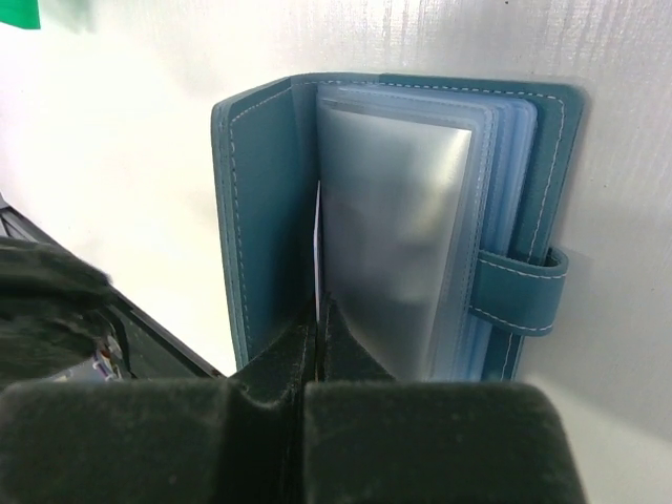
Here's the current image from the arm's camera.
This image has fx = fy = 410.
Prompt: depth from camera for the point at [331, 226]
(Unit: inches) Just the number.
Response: 5.5

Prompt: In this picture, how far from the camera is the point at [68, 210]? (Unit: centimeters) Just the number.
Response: 40.0

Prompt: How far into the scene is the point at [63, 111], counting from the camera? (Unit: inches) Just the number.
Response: 12.3

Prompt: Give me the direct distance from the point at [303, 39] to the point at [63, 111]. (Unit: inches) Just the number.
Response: 10.4

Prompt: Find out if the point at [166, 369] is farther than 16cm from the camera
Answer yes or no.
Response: yes

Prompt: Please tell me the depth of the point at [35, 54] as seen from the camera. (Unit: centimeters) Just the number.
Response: 30.8

